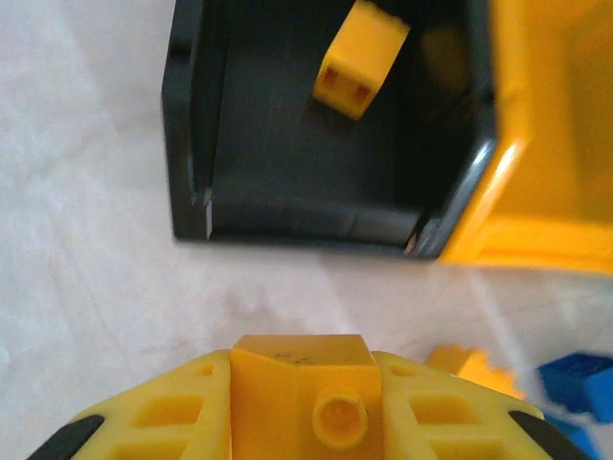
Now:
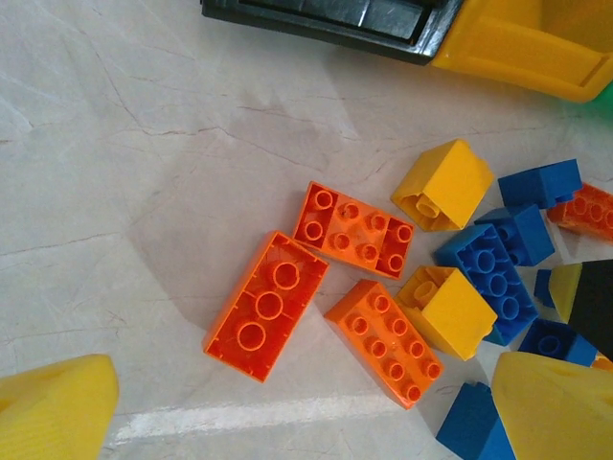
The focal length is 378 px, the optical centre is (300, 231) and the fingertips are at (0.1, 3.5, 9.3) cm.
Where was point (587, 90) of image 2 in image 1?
out of view
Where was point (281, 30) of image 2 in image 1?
[262, 246]
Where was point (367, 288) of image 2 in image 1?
out of view
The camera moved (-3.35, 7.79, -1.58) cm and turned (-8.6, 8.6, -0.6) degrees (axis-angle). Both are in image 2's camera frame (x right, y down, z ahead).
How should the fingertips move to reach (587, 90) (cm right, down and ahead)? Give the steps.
In image 1: out of view, so can't triangulate
Depth by eye: about 22.9 cm
Right of the camera: about 17.6 cm
Down from the camera: about -8.7 cm
Offset = (right, down, depth) - fingertips = (17.6, -8.7, 22.9) - (0.1, 3.5, 9.3) = (17.5, -12.2, 13.6) cm
Between the fingers? no
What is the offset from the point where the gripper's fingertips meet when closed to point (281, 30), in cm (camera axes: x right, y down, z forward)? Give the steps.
In image 1: (262, 246)
Lens distortion: small
With the camera's turn undone = (262, 246) rotated by (8.6, -8.6, 0.6) degrees = (203, 188)
Disparity in y = 188 - 30 = 158 px
Pixels from centre = 188 - 231 = -43 px
Depth = (focal length * move down - pixels from centre * move ahead) / disparity = (378 * 7.79 - (-43) * (-1.58)) / 158 = (2944.62 - 67.94) / 158 = 2876.68 / 158 = 18.2 cm
Right of the camera = (x - centre x) * depth / focal length = (281 - 300) * 18.2 / 378 = -0.9 cm
Down from the camera = (y - centre y) * depth / focal length = (30 - 231) * 18.2 / 378 = -9.7 cm
Offset = (right, down, depth) - fingertips = (-0.9, -9.7, 18.2) - (0.1, 3.5, 9.3) = (-1.0, -13.2, 8.9) cm
Between the fingers? no
